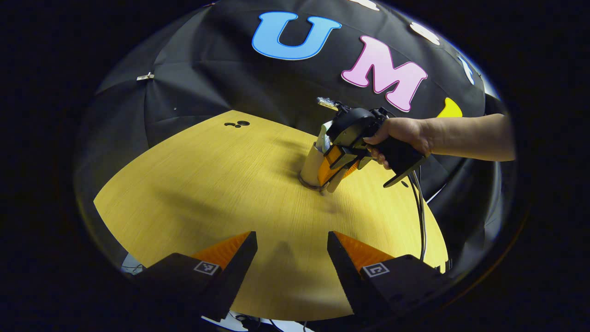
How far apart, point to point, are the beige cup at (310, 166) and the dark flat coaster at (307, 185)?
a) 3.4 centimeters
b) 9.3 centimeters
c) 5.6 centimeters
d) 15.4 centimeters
c)
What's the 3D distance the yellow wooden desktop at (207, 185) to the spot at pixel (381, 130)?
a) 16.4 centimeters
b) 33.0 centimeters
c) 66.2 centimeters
b)
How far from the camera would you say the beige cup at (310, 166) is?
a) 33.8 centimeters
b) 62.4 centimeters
a)
